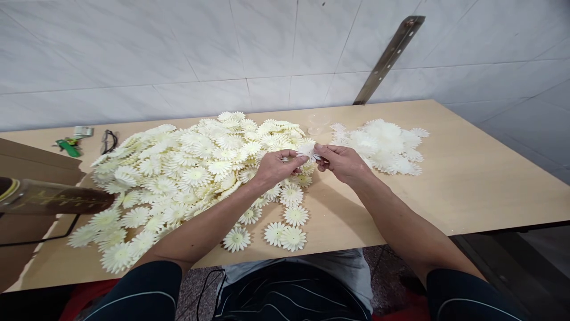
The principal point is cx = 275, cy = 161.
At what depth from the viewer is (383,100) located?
606mm

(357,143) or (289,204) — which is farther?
(357,143)

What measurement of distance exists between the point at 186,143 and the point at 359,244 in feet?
1.577

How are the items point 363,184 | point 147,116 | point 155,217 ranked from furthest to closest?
point 147,116, point 155,217, point 363,184

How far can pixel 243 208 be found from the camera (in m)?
0.281

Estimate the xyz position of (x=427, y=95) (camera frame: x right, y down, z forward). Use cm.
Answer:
(65.6, -37.9, 59.7)

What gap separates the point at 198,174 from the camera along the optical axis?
31.8 cm

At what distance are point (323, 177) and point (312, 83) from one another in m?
0.442

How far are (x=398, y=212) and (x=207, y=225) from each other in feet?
1.124

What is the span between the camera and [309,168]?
0.389 metres

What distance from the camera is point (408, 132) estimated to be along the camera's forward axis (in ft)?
1.572

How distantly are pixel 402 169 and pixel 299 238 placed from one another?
373mm

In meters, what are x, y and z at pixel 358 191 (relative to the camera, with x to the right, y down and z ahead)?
(0.169, 0.081, 0.280)

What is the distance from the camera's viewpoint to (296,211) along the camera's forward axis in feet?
1.090

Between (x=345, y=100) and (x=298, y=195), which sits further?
(x=345, y=100)

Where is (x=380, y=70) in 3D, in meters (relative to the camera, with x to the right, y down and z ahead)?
(0.361, -0.413, 0.474)

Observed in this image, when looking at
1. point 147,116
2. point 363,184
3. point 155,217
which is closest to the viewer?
point 363,184

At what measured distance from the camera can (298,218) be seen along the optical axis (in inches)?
12.66

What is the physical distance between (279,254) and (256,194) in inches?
6.91

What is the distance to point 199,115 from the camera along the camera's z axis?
572 mm

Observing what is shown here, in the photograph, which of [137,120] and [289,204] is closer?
[289,204]

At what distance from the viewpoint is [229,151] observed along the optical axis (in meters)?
0.347

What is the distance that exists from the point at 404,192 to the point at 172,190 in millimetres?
573
